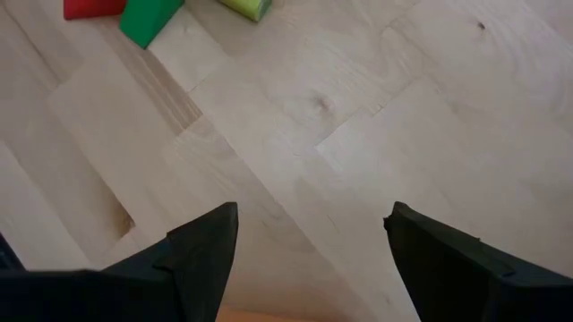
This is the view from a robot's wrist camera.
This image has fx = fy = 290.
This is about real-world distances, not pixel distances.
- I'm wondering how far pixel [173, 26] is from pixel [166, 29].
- Approx. 0.007 m
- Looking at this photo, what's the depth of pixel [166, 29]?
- Approx. 0.233 m
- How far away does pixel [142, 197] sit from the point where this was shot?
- Approx. 0.224 m
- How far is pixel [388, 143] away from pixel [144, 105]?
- Approx. 0.191 m
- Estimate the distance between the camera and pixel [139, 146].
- Approx. 0.227 m
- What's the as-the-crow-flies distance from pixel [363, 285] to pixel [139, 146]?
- Approx. 0.200 m
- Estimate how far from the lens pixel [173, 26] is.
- Approx. 0.232 m
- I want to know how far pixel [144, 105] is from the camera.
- Approx. 0.229 m
